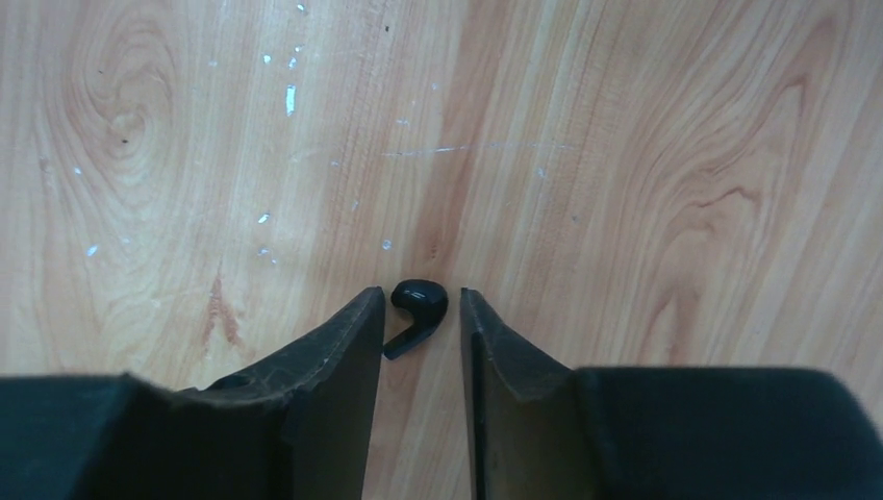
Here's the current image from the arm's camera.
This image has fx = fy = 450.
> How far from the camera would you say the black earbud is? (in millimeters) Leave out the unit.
149
